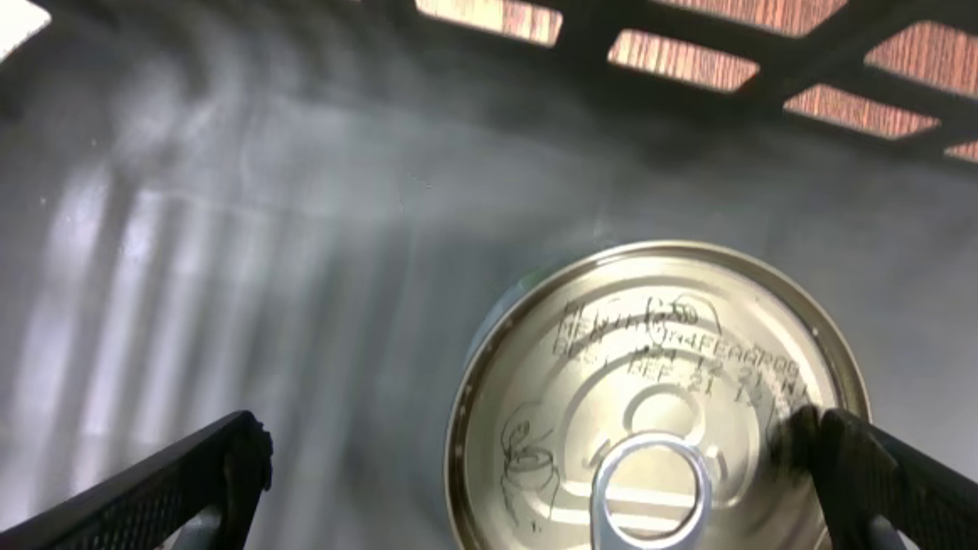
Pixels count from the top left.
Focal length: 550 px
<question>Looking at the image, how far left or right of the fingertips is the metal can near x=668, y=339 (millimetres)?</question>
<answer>Right 23mm</answer>
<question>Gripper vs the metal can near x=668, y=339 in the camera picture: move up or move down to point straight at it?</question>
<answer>Up</answer>
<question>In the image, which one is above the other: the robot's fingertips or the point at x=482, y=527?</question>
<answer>The robot's fingertips</answer>
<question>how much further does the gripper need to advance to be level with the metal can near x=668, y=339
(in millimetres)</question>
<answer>7mm</answer>
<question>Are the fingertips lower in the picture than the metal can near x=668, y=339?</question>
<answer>Yes</answer>
